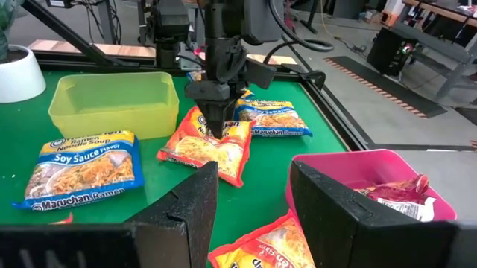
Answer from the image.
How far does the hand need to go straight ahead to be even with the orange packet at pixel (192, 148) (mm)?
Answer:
241 mm
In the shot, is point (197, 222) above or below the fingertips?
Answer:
Below
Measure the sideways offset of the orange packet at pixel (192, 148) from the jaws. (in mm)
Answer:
78 mm to the left
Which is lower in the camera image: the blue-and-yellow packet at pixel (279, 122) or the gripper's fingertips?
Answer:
The gripper's fingertips
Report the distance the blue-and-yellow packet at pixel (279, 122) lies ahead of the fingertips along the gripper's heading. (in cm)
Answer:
34 cm
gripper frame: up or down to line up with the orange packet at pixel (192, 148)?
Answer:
Down
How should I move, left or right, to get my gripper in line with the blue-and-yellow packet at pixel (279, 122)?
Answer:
Right
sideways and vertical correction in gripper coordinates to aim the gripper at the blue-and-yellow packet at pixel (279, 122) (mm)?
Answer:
68 mm to the right, 89 mm down
